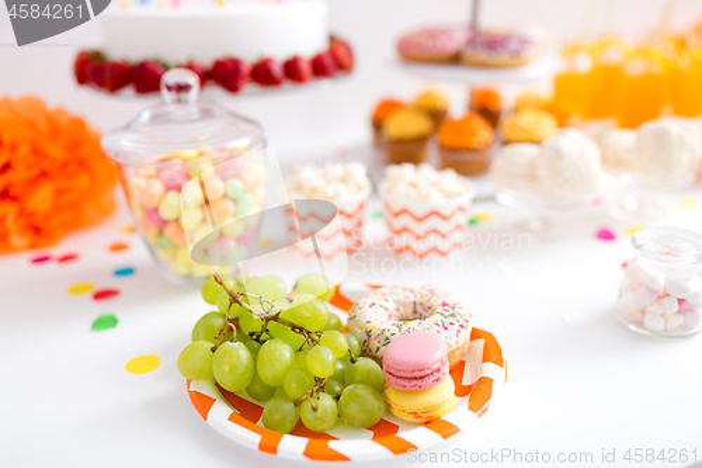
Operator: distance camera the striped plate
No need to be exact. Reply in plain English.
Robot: 0.63 m, roughly.
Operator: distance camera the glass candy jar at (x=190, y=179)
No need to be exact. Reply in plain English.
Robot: 0.78 m, roughly.
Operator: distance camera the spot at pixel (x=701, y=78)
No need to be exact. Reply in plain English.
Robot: 1.13 m, roughly.
